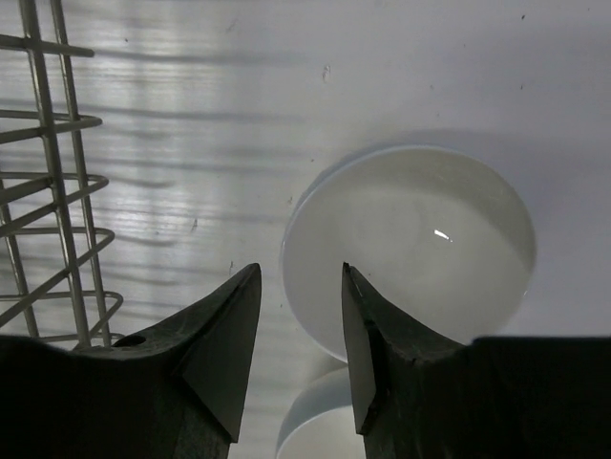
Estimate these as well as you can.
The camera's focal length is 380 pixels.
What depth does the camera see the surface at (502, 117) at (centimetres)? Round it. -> 21 centimetres, roughly.
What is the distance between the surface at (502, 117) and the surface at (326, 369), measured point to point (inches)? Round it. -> That's roughly 8 inches.
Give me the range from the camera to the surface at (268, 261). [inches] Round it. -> Roughly 10 inches.
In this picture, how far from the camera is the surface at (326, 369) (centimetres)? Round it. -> 28 centimetres from the camera.
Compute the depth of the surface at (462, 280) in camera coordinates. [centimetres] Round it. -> Looks like 22 centimetres.
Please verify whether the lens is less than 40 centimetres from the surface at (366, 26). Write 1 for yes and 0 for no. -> 1
